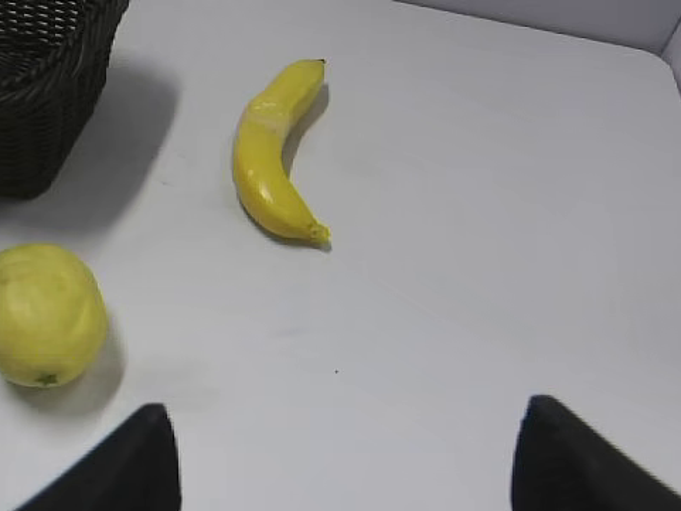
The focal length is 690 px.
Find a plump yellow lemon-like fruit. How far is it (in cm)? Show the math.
Position in the image: (40, 313)
Edges: (41, 244), (41, 388)
Span in the image = 388 - 244 = 144 px
True span: about 8.0 cm
Distance = focal length * true span / span in the image = 690 * 8.0 / 144 = 38.3 cm
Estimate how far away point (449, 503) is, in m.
0.365
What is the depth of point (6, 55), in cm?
54.7
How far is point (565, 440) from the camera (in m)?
0.101
